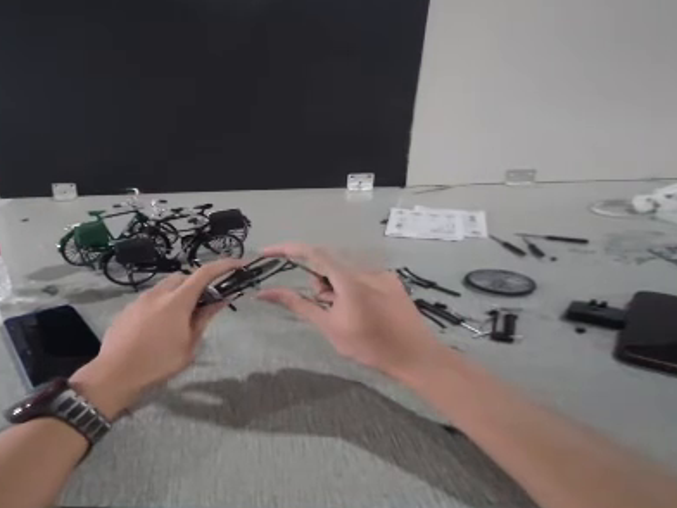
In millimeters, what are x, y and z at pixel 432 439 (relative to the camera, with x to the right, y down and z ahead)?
(59, 166, 398)

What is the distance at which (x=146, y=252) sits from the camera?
567 millimetres

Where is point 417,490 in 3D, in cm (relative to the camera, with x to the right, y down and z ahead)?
(4.3, 18.7, 34.9)

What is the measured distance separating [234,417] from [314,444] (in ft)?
0.202

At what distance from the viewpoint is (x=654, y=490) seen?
330 millimetres

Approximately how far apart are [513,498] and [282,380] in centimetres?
17.4

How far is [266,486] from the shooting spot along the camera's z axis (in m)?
0.332

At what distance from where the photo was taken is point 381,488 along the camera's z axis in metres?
0.346

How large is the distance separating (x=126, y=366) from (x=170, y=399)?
0.059m

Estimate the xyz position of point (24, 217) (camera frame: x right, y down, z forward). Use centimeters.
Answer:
(-54.1, -8.4, 83.3)

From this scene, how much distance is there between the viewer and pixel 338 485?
13.52 inches

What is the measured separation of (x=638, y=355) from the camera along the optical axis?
1.743ft

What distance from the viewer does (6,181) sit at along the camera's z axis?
902mm

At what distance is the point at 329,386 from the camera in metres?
0.440

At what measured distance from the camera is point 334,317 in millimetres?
390
